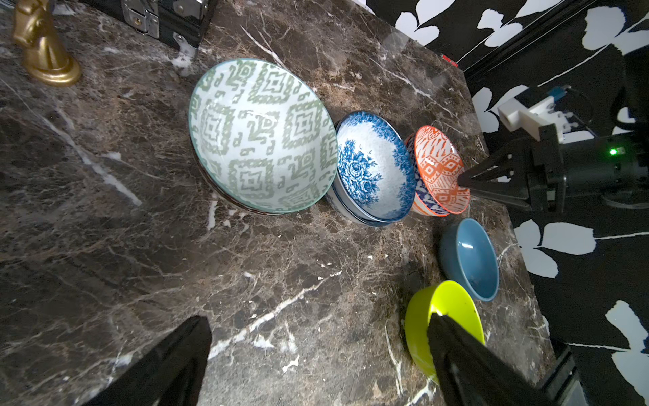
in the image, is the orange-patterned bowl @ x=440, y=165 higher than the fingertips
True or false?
True.
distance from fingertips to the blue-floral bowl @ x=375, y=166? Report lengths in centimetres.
About 22.4 cm from the blue-floral bowl @ x=375, y=166.
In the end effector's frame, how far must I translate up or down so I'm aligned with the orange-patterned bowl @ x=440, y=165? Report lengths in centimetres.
It's 2.4 cm down.
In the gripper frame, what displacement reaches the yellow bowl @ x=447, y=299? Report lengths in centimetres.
Shift 16.9 cm right, 15.9 cm down and 14.7 cm forward.
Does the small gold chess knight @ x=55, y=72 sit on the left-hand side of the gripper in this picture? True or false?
true
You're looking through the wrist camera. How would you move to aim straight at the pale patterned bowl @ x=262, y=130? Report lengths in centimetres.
Approximately 5.3 cm left and 4.3 cm up.
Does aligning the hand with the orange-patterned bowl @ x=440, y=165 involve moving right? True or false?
true
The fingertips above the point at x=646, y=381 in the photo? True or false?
True.
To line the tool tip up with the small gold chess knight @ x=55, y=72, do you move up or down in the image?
It's up.
